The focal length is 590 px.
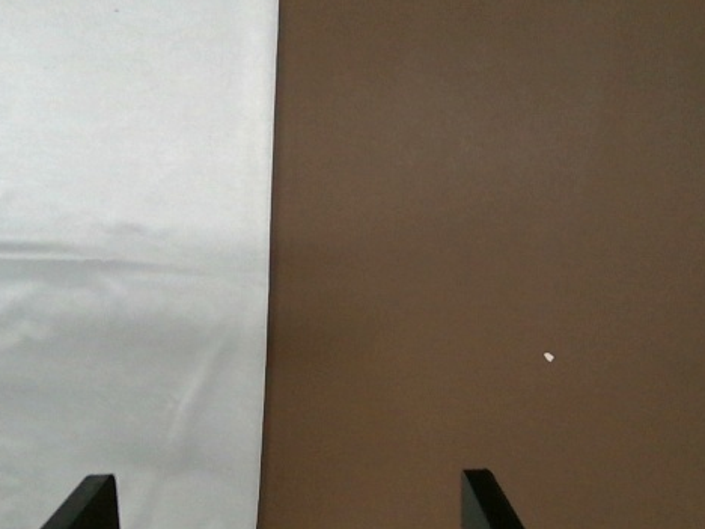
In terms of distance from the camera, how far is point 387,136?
575 millimetres

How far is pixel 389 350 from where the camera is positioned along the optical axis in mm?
605

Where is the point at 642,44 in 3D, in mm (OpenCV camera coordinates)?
(276, -210, 563)

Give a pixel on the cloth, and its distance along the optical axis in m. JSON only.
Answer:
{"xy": [41, 205], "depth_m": 0.582}

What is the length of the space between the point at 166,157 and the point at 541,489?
523mm

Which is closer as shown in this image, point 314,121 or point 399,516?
point 314,121

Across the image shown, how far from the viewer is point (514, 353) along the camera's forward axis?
1.986ft

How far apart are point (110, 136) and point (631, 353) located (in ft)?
1.880

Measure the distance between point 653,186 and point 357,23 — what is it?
33.0 cm

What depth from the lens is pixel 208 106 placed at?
570 millimetres

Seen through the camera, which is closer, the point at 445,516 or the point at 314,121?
the point at 314,121

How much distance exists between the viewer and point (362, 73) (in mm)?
566

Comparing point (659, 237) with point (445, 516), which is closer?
point (659, 237)

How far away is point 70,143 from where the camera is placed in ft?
1.883

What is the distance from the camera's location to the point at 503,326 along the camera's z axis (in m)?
0.601

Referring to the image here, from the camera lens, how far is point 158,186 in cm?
58.1

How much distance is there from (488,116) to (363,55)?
0.444ft

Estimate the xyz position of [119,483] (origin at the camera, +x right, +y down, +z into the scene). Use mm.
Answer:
(-255, 240, 625)
